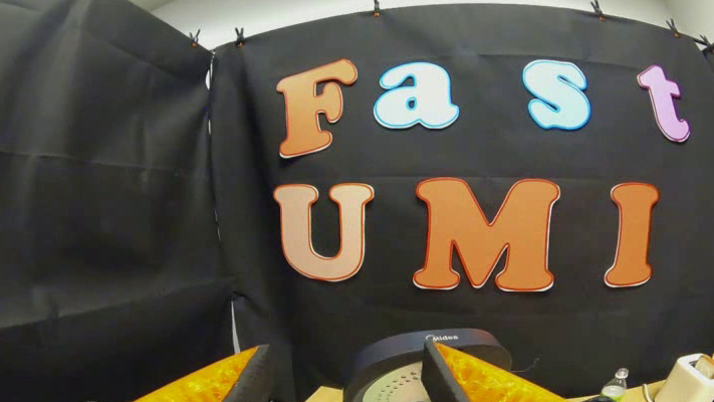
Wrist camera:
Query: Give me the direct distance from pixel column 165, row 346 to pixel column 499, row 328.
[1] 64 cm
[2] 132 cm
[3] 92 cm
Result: [3] 92 cm
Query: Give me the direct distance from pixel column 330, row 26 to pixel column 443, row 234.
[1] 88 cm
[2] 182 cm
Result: [1] 88 cm
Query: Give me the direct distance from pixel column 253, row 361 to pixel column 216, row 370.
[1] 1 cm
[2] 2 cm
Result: [2] 2 cm
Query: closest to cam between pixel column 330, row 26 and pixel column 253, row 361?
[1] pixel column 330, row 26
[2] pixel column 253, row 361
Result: [2] pixel column 253, row 361
